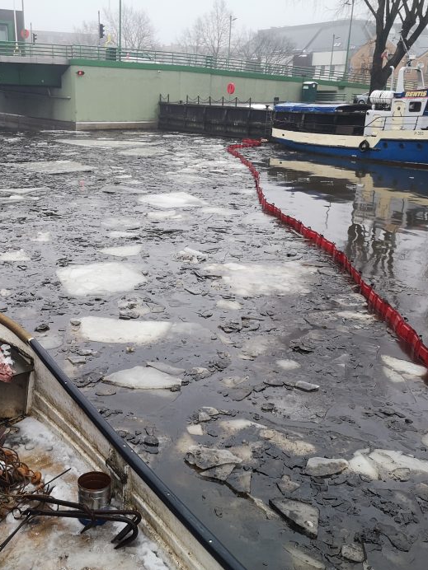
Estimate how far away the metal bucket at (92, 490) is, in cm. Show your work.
Endpoints: (94, 470), (94, 509)
Physical span ≈ 30.9 cm
Apparent span = 509 - 470 = 39 px
Focal length ≈ 510 px
Depth = focal length × physical span / apparent span = 510 × 30.9 / 39 = 404.1 cm
